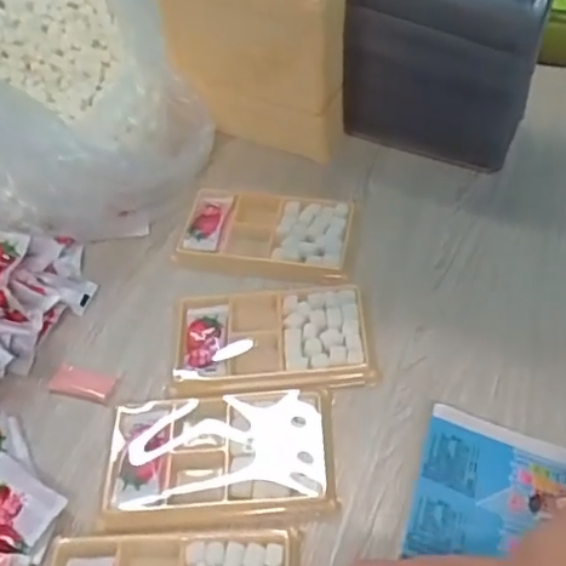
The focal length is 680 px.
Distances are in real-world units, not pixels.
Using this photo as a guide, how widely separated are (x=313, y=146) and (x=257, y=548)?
322 mm

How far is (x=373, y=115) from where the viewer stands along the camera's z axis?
570 mm

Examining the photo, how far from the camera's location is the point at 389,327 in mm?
466

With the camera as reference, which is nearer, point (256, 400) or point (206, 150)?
point (256, 400)

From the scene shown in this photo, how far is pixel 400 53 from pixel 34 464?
382 mm

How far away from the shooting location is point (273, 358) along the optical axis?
0.451m

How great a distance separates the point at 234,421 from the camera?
0.432 metres

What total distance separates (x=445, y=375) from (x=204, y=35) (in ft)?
1.036

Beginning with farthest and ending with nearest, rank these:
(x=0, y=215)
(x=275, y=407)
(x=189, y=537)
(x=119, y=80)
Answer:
(x=119, y=80)
(x=0, y=215)
(x=275, y=407)
(x=189, y=537)

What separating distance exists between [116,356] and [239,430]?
108 mm

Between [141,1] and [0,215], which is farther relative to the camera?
[141,1]

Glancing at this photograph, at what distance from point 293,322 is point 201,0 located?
0.248 m

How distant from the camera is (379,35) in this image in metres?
0.509

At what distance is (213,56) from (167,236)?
15.0 cm

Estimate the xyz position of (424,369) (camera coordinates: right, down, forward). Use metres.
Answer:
(0.094, 0.057, 0.449)

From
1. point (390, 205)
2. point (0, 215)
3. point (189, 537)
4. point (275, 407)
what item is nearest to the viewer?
point (189, 537)

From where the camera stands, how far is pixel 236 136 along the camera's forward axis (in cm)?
60.3

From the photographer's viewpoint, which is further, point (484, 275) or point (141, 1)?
point (141, 1)

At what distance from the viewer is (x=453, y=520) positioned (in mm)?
378

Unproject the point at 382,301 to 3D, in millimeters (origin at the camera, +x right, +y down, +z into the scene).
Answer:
(71, 13, 479)

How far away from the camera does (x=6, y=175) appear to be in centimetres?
47.1

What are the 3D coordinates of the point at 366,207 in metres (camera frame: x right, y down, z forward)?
(0.067, -0.060, 0.535)

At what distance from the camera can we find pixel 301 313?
47.2 cm
